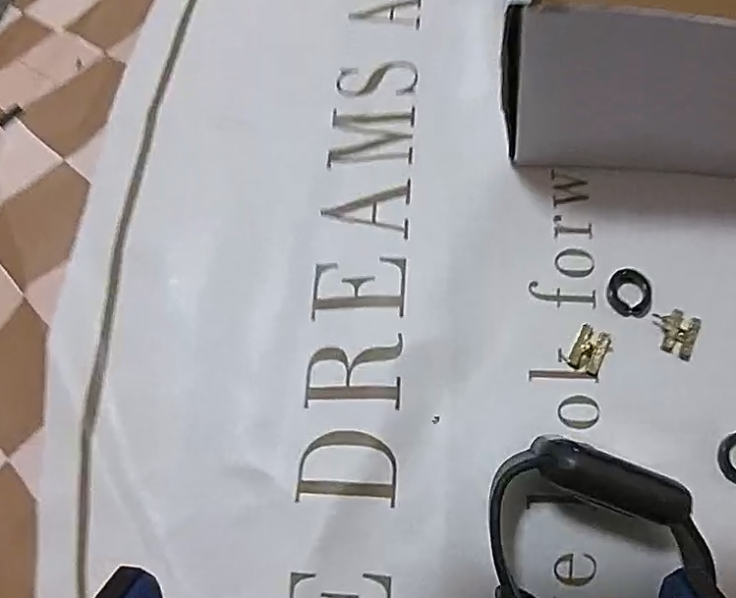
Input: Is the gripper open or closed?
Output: The gripper is open, with its two dark blue tips wide apart.
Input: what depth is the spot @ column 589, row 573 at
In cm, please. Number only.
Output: 13.9
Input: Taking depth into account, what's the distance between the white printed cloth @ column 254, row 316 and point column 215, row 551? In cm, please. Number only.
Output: 7.1
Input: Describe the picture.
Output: A white printed sheet with large lettering lies over a brown and pale checked surface, with a box, small gold-coloured pieces, black rings and a black looped object with a thick bar on it.
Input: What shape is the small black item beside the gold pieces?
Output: It is a ring with a round hole in the middle.
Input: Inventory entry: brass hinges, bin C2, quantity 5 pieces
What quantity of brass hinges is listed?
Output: 5 pieces
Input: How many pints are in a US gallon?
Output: There are 8 pints in a US gallon.
